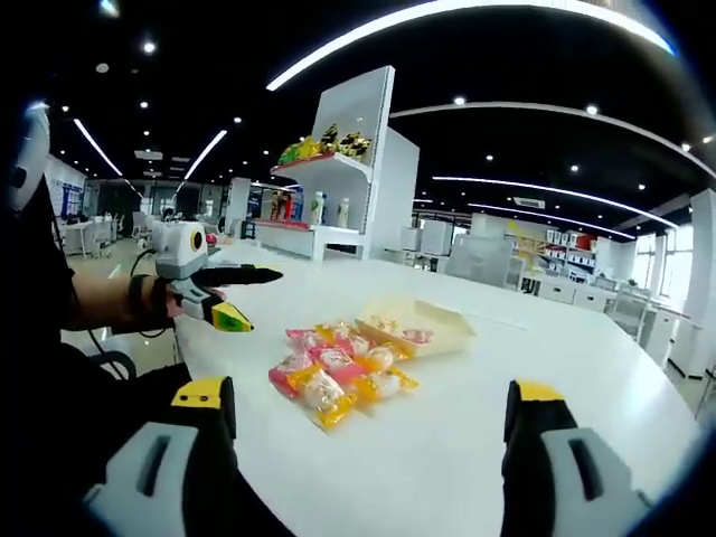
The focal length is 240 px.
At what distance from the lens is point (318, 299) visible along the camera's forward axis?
21.38 inches

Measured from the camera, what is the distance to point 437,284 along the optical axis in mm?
912

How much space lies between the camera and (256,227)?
1.479m

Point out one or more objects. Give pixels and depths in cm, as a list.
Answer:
- white counter [470, 414]: 20.2 cm

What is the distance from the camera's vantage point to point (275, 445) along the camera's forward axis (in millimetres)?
139

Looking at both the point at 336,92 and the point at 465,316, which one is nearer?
the point at 465,316

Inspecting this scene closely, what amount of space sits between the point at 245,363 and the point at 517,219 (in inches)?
265.24

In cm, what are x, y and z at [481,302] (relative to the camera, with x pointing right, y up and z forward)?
(36.1, -10.3, 68.9)

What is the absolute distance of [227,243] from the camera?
1224 mm

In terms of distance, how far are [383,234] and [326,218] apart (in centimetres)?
190.5

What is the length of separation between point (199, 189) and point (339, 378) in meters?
7.230

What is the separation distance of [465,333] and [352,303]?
0.889ft

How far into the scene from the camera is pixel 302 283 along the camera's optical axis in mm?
663

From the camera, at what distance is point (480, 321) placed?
1.690ft

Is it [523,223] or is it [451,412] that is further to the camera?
[523,223]

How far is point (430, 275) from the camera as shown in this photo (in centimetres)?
109.8

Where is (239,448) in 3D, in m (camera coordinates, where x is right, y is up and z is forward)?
(-0.100, -0.138, 0.124)

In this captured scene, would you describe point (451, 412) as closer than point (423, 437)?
No
